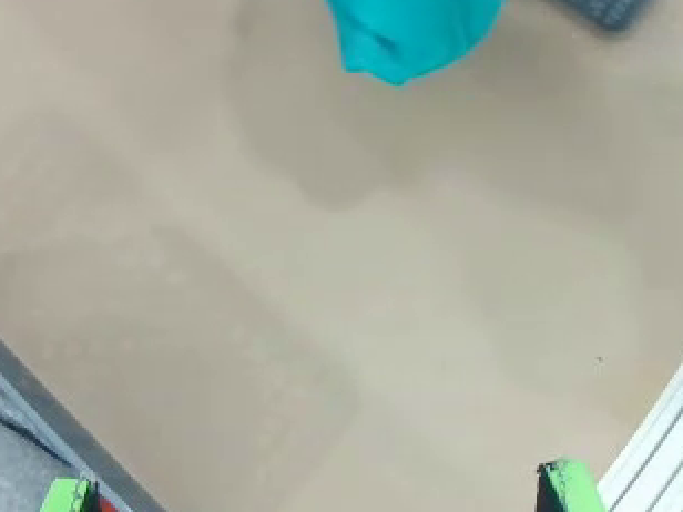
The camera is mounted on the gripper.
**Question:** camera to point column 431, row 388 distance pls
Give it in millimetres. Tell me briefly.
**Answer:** The depth is 502 mm.

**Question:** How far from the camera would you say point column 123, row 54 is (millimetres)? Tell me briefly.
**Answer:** It's about 546 mm away.

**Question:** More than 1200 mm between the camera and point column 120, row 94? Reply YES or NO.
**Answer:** NO

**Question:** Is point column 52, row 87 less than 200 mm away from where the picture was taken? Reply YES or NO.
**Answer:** NO

